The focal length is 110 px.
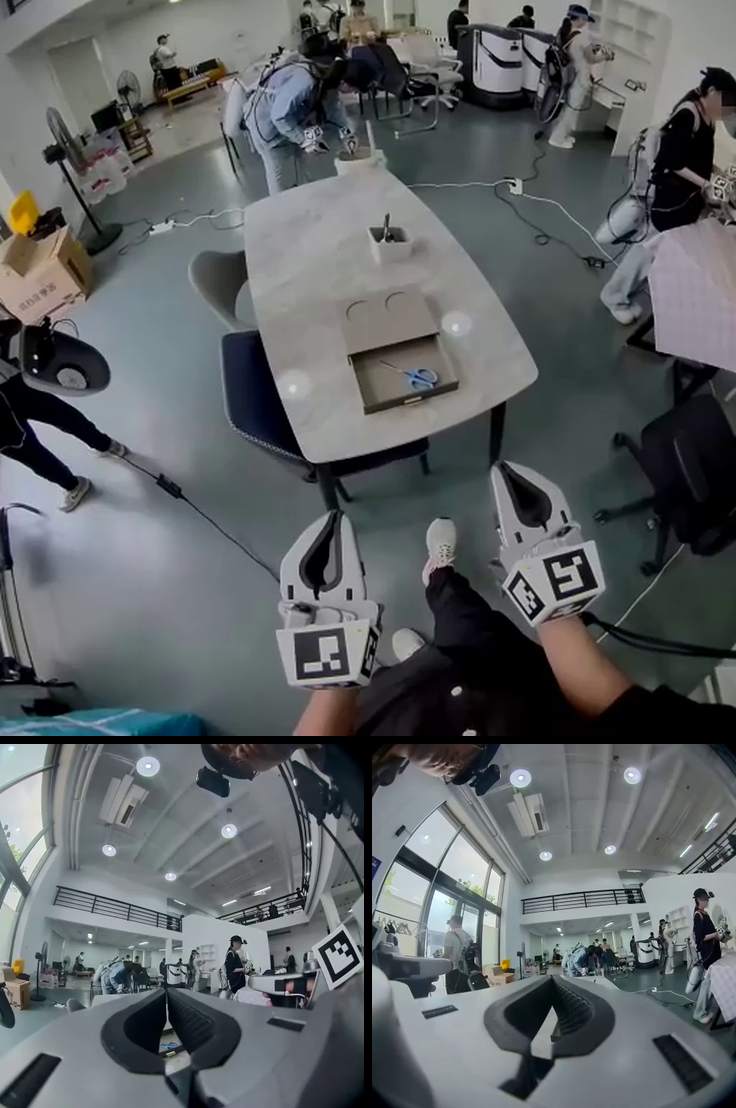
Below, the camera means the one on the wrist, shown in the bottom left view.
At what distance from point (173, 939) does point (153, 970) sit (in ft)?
6.051

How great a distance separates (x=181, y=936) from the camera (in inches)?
232.99

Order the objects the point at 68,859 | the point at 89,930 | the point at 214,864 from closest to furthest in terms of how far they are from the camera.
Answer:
the point at 68,859, the point at 89,930, the point at 214,864

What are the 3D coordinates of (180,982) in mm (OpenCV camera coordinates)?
(3, 2335, 4375)

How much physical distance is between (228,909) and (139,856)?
23.886 feet

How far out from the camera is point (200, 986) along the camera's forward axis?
13.526 ft

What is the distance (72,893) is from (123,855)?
9.454ft

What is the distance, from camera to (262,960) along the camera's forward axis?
3.318 m

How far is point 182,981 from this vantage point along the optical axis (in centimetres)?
444.3

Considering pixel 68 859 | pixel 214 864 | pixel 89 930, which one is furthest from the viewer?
pixel 214 864

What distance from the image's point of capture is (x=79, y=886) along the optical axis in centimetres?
323.4

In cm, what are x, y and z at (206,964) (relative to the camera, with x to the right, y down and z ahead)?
(100.8, 154.7, 444.7)

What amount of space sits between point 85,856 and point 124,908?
10.243 ft

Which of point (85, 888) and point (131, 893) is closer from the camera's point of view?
point (85, 888)

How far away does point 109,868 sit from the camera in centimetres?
424.5

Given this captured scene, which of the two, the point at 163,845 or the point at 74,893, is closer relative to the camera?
the point at 74,893

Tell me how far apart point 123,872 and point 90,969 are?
19.034ft

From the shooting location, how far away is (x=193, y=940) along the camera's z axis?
5.258 m

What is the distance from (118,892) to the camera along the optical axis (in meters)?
4.331

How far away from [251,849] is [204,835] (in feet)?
7.705

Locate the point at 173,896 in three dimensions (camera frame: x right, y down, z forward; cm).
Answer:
(-46.9, -170.2, 636.7)

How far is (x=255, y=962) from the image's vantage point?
3.419 meters
